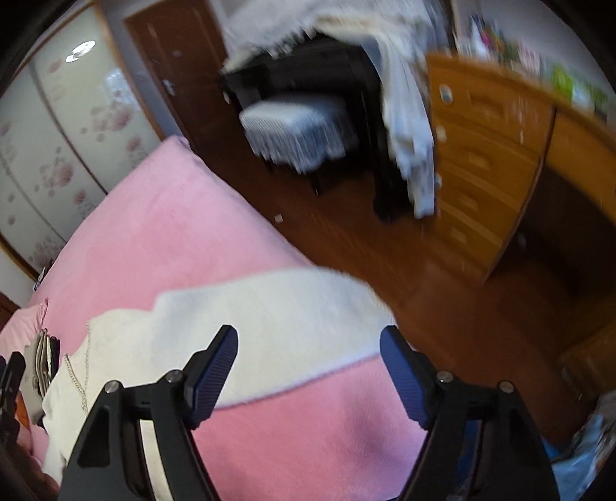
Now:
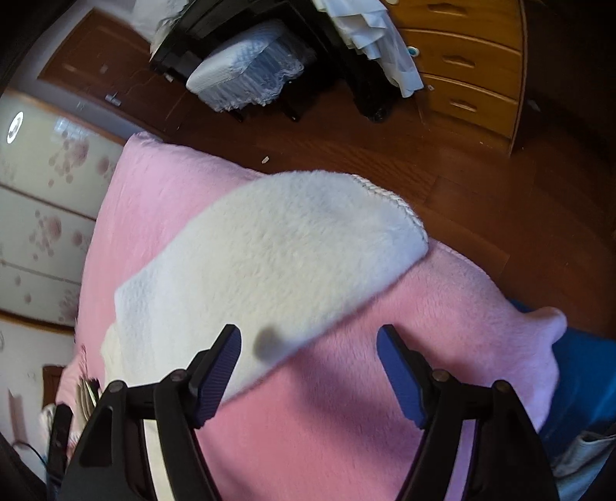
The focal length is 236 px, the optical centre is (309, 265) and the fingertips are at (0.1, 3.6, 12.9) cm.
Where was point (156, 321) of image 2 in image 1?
[200, 332]
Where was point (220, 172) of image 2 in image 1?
[278, 245]
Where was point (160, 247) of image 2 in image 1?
[213, 278]
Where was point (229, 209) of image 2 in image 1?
[289, 282]
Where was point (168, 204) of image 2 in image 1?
[227, 245]
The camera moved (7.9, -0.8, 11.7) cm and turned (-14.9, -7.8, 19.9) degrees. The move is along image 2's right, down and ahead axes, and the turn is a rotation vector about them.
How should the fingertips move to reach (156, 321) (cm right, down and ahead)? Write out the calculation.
Same point in image 1: (200, 332)
Lens distortion: too large to triangulate
Depth ≈ 20.7 cm
Right of the camera ≈ -16.3 cm
Down from the camera ≈ 6.0 cm
Offset = (right, down, depth) − fingertips = (-16.3, 6.0, 20.7) − (0.1, 3.6, 12.9) = (-16.4, 2.4, 7.8) cm
Between the fingers? no
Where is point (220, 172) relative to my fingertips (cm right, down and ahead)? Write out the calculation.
Same point in image 1: (278, 245)
Lens distortion: too large to triangulate
Depth ≈ 24.8 cm
Right of the camera ≈ -10.5 cm
Down from the camera ≈ -10.9 cm
Offset = (right, down, depth) − fingertips = (-10.5, -10.9, 24.8) − (0.1, 3.6, 12.9) = (-10.6, -14.5, 11.9) cm
Between the fingers? no
